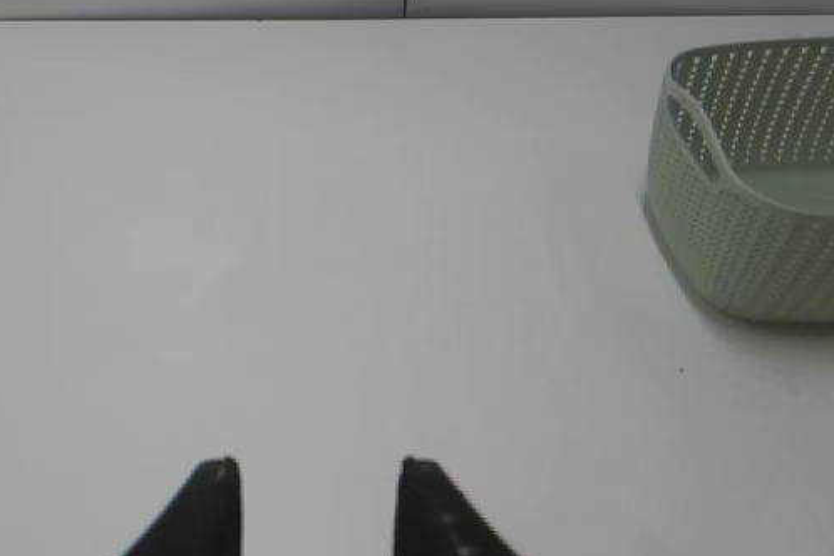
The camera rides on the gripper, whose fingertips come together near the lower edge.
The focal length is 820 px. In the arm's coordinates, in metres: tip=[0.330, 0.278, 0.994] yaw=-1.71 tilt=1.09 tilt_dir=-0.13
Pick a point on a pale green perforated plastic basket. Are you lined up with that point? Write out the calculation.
Pale green perforated plastic basket: pixel (741, 191)
Going straight down, the gripper lands: below the image
Error right in the image ≈ 0.197 m
Error up in the image ≈ 0.241 m
Image right, in the arm's axes = (cos(yaw), sin(yaw)) = (cos(-1.71), sin(-1.71)) = (-0.139, -0.990)
Image up, in the arm's axes = (-sin(yaw), cos(yaw)) = (0.990, -0.139)
Move = error right × image right + error up × image up = 0.197 × (-0.139, -0.990) + 0.241 × (0.990, -0.139) = (0.211, -0.229) m
Target = tip + move = (0.330, 0.278) + (0.211, -0.229) = (0.541, 0.049) m
Length of the move = √(0.211² + (-0.229)²) = 0.311 m
Lined up (within 0.02 m)? 0.311 ≥ 0.02, so no
